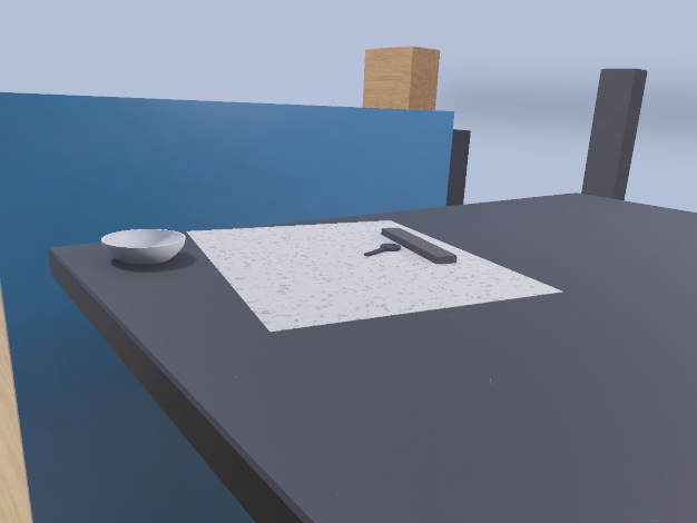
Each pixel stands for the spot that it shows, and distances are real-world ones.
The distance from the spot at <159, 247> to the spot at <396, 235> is 0.255 m.
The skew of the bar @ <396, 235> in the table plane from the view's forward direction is 22 deg.
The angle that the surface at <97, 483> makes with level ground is 90 deg.
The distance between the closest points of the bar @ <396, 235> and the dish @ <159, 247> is 0.225 m.
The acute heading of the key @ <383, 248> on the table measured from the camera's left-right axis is 42 deg.
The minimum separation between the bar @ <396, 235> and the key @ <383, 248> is 0.008 m.
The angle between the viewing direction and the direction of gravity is 74 deg.
